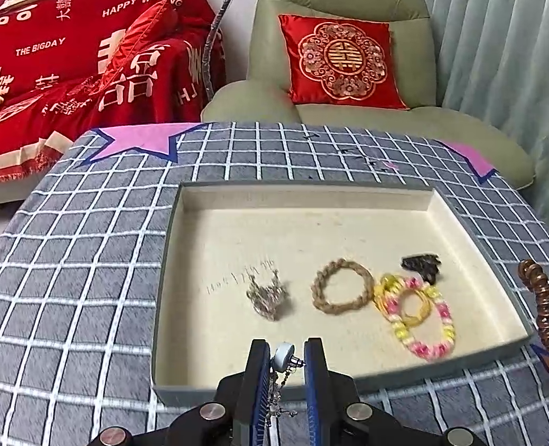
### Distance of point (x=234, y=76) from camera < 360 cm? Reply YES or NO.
YES.

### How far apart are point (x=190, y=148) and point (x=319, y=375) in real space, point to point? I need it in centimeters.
approx 42.4 cm

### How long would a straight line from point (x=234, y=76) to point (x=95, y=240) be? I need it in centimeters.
roughly 145.8 cm

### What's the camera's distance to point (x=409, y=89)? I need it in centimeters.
112.9 cm, roughly.

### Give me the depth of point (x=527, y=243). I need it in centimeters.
Close to 35.9 cm.

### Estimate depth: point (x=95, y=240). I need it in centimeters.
Maybe 29.6 cm.

